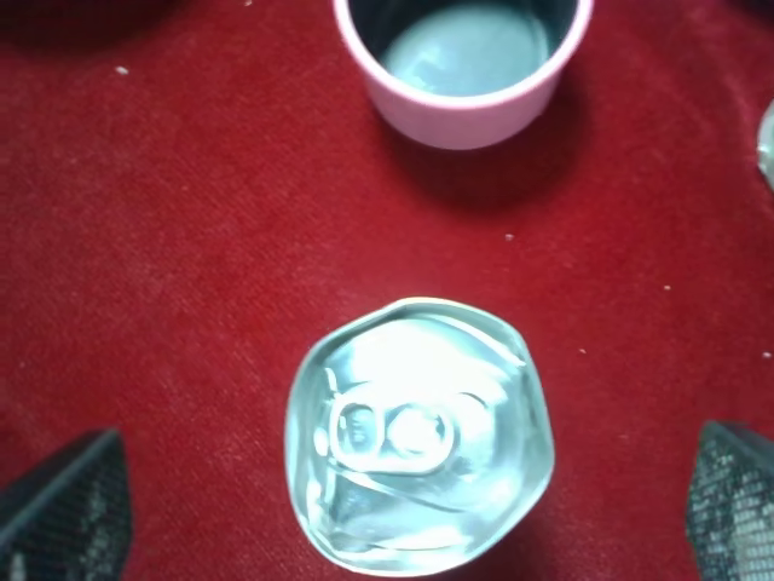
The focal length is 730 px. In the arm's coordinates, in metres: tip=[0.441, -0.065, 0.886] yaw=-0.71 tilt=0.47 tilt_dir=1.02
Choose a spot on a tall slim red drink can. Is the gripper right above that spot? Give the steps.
Tall slim red drink can: at (417, 449)
Spot straight below the gripper: (417, 462)
Gap right in the picture ≈ 0.000 m
Gap up in the picture ≈ 0.003 m
Picture right, in the arm's axes = (cos(yaw), sin(yaw)) = (cos(-0.71), sin(-0.71)) = (0.758, -0.652)
Picture up, in the arm's axes = (-sin(yaw), cos(yaw)) = (0.652, 0.758)
Move = gap right · picture right + gap up · picture up = 0.000 · (0.758, -0.652) + 0.003 · (0.652, 0.758) = (0.002, 0.002) m
Target = tip + move = (0.441, -0.065) + (0.002, 0.002) = (0.443, -0.063) m
Distance to move = √(0.002² + 0.002²) = 0.003 m
Lined up (within 0.02 m)? 0.003 < 0.02, so yes
